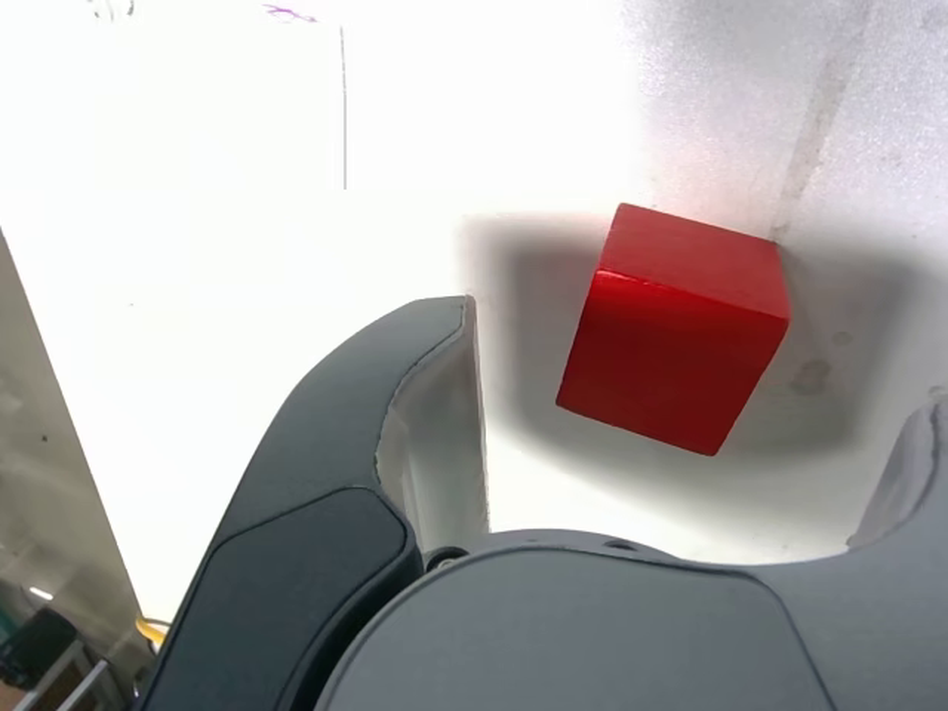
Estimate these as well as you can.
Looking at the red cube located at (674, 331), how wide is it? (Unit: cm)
4.0
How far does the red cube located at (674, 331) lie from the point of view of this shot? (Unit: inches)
4.8
